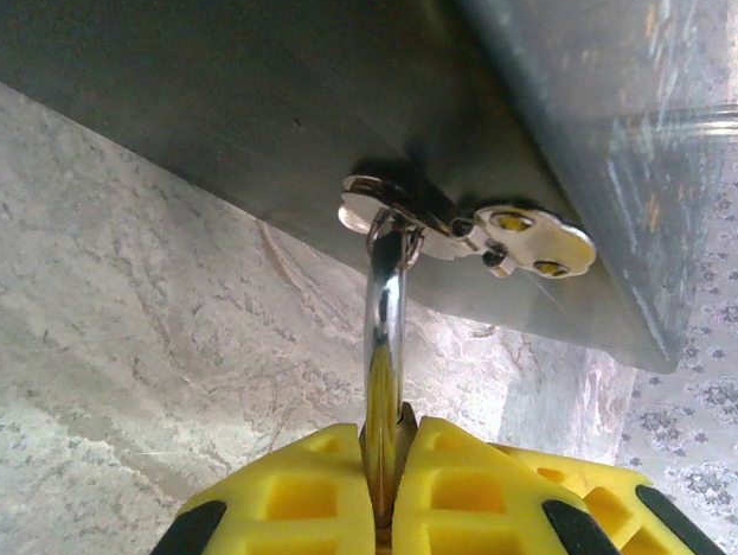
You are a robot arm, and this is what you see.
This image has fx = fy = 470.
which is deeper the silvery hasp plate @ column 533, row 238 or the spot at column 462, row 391 spot at column 462, row 391
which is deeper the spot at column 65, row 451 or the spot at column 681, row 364 spot at column 681, row 364
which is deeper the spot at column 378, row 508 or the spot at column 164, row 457 spot at column 164, row 457
